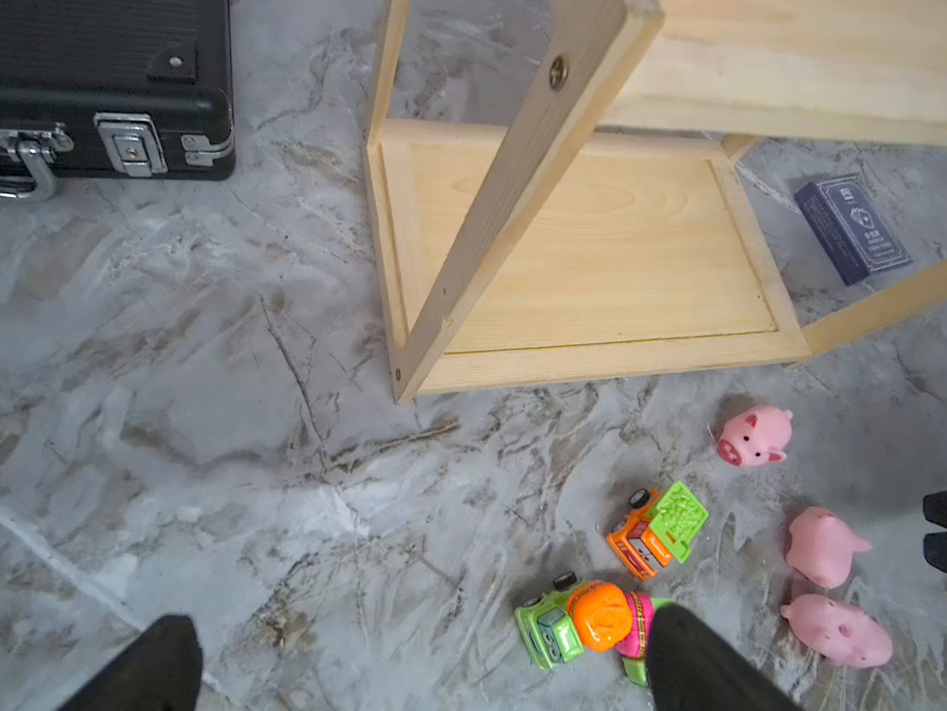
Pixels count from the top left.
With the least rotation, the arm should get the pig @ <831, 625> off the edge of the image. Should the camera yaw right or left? left
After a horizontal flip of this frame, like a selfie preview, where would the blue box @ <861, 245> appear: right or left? left
